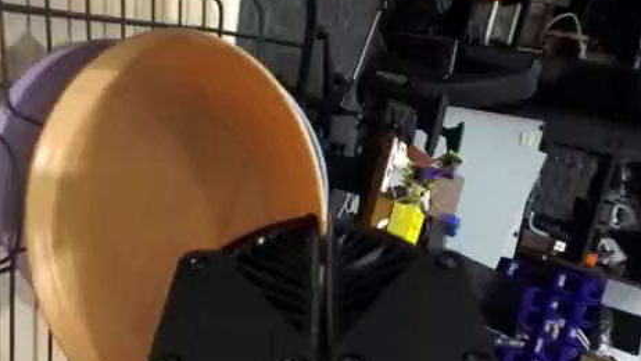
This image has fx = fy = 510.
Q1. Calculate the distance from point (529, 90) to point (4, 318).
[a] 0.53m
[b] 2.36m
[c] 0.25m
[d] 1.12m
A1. b

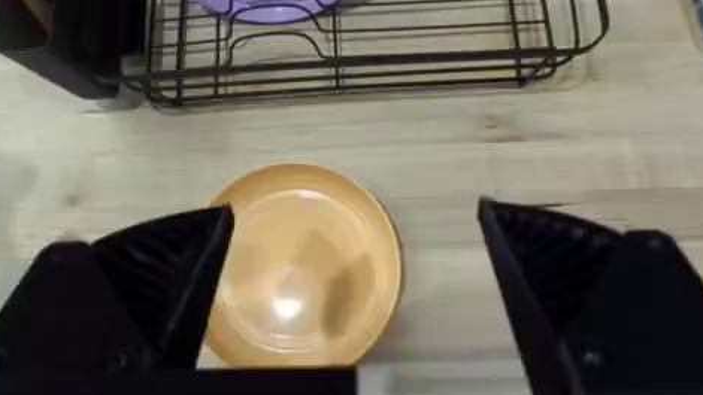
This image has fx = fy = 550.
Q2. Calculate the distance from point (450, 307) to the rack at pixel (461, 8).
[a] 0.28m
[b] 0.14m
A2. a

